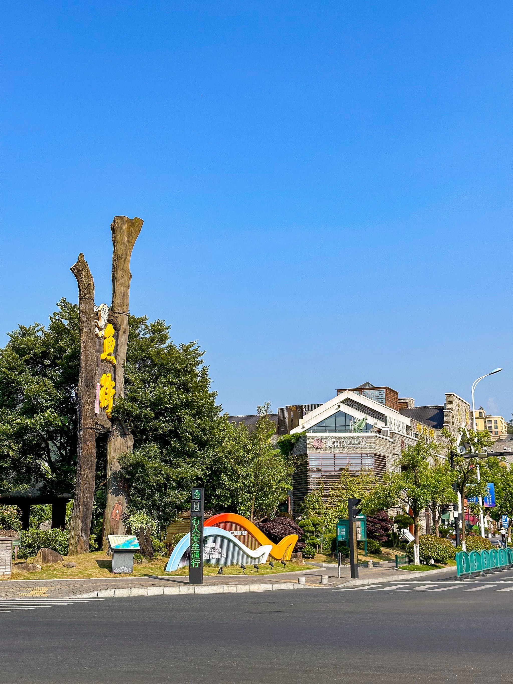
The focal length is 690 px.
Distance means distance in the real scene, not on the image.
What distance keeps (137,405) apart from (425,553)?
17.0 metres

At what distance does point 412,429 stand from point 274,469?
26340mm

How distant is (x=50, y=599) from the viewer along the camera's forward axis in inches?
704

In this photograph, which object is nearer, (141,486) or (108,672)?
(108,672)

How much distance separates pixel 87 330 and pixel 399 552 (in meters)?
26.3

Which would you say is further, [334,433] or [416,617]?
[334,433]

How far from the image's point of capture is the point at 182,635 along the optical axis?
11.6 meters

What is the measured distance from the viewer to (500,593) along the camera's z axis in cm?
2150

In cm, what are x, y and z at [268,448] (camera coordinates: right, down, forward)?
(71, 608, 3956)

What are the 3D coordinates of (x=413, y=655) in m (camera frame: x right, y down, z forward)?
(2.19, 4.37, 9.69)

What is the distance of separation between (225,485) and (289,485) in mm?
4832

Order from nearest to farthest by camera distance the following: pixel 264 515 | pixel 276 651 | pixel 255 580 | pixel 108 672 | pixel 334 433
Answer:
pixel 108 672
pixel 276 651
pixel 255 580
pixel 264 515
pixel 334 433

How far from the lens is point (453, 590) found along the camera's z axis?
22688mm

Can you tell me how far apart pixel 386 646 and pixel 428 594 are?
11.5 m

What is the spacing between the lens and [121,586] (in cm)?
2072

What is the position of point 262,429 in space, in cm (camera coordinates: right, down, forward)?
(36, 497, 3969)

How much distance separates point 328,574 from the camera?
29.9 meters

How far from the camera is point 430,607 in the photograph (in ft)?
55.6

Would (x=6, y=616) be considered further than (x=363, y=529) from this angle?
No

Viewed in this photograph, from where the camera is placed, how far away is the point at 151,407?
1229 inches

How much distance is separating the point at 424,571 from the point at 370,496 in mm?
8460

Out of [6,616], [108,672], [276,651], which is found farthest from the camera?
[6,616]

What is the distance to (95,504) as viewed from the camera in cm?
3209
